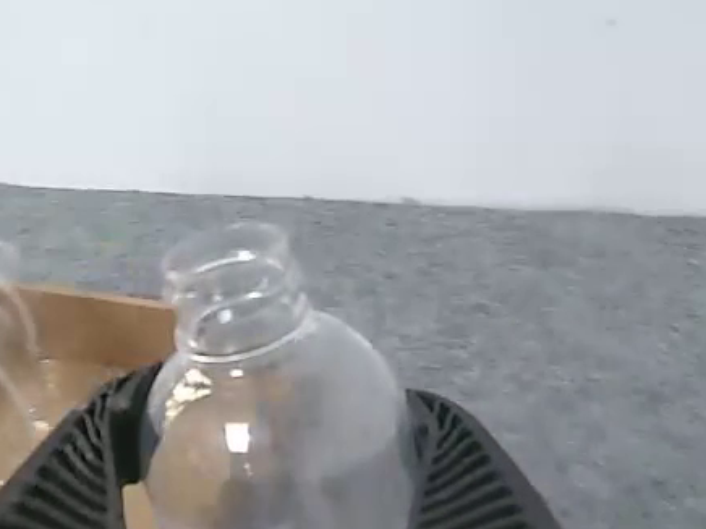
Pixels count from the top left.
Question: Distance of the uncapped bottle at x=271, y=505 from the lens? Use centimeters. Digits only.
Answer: 11.0

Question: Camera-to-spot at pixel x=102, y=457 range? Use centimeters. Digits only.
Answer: 10.2

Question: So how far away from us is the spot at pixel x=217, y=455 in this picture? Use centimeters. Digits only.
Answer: 10.9

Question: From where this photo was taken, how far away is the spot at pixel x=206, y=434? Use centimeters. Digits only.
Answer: 11.0

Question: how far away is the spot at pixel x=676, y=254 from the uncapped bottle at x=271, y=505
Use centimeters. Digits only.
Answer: 40.4

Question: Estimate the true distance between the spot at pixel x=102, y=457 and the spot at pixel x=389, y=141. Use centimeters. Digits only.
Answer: 39.6

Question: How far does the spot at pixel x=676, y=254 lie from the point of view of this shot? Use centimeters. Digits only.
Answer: 45.4

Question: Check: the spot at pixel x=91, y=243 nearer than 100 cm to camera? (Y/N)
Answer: Y

